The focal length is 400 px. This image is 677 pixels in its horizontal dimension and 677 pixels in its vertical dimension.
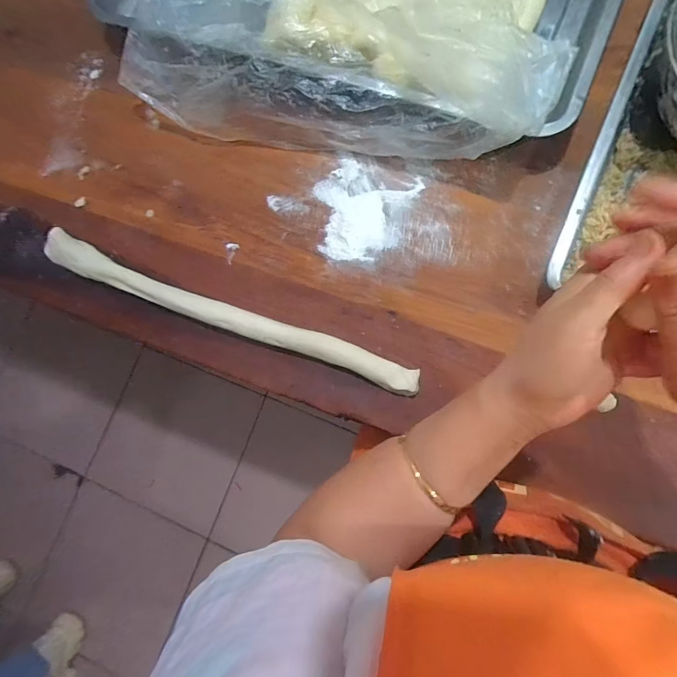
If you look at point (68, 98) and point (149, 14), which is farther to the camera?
point (68, 98)

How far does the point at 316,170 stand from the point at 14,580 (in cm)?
144.8

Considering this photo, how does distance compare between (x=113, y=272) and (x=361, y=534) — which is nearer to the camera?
(x=361, y=534)

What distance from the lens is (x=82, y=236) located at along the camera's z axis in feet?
1.53

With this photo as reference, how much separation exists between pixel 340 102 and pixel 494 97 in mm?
151

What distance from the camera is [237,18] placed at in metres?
0.44

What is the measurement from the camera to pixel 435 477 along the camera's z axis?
271 millimetres

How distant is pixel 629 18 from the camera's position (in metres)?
0.44

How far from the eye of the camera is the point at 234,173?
47.4cm

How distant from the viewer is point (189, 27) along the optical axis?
1.437 ft

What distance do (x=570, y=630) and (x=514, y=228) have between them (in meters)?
0.37

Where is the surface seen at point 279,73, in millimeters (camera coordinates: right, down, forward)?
(-62, -281, 420)

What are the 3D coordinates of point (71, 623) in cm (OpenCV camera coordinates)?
(-70.5, 75.5, 104.8)

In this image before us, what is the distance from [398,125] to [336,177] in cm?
8.6

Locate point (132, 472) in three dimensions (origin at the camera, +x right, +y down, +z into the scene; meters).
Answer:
(-0.626, 0.408, 1.204)

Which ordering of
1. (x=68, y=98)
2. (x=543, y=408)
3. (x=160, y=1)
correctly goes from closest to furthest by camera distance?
(x=543, y=408)
(x=160, y=1)
(x=68, y=98)

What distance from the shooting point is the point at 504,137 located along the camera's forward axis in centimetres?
37.0

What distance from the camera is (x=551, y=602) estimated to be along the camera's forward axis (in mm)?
171

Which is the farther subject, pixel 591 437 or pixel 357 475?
pixel 591 437

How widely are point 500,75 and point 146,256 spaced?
40.5 cm

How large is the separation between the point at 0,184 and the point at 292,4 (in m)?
0.41

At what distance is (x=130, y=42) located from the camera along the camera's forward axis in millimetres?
447

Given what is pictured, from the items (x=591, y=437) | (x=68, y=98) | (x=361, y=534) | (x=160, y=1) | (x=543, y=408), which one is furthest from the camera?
(x=68, y=98)
